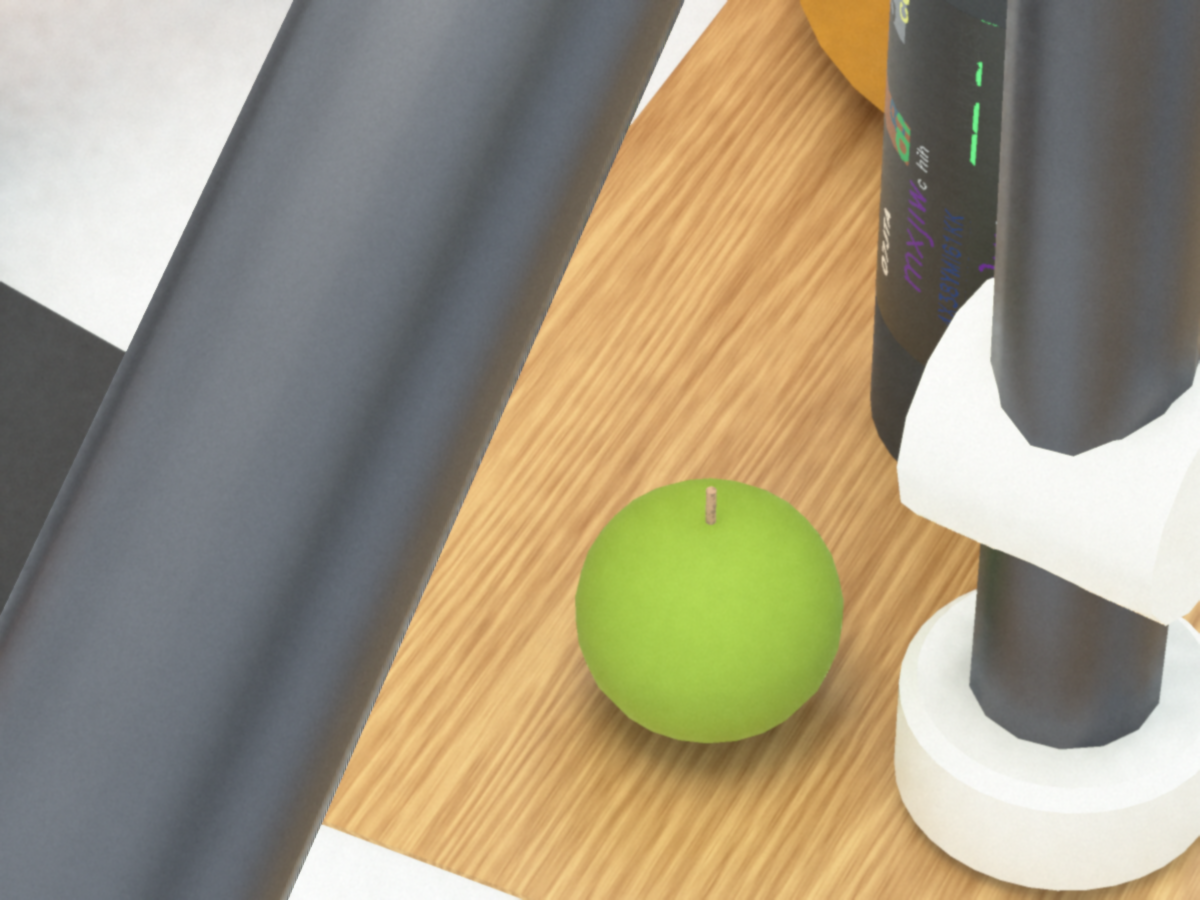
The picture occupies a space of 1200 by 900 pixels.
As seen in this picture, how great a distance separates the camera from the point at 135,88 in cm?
123.5

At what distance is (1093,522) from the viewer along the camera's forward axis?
0.93 metres

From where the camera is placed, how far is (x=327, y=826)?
1025 mm

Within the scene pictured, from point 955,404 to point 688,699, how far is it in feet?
0.37

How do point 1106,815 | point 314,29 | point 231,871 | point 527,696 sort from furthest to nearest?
point 527,696, point 1106,815, point 314,29, point 231,871

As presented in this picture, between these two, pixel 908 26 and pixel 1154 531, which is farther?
pixel 908 26

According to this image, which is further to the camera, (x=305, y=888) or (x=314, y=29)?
(x=305, y=888)

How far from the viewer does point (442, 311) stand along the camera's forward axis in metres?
0.52

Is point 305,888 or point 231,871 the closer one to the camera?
point 231,871

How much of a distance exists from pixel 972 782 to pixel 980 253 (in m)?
0.14

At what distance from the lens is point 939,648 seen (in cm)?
101.6

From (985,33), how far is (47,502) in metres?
0.27

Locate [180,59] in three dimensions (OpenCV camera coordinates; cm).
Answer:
(-12.3, -11.4, 124.5)

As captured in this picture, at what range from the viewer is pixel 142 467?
50.6 cm

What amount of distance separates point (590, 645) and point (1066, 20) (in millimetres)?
238

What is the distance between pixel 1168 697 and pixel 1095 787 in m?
0.04

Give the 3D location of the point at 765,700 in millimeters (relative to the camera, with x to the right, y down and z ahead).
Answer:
(39, 60, 1012)

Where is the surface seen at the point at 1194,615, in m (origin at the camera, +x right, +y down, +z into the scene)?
(0.150, 0.042, 1.073)

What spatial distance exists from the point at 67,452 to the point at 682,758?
188mm

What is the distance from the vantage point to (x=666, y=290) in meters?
1.17

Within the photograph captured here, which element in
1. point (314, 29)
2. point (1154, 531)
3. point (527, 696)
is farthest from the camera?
point (527, 696)

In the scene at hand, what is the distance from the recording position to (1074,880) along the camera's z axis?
999 mm

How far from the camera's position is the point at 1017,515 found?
0.94 m
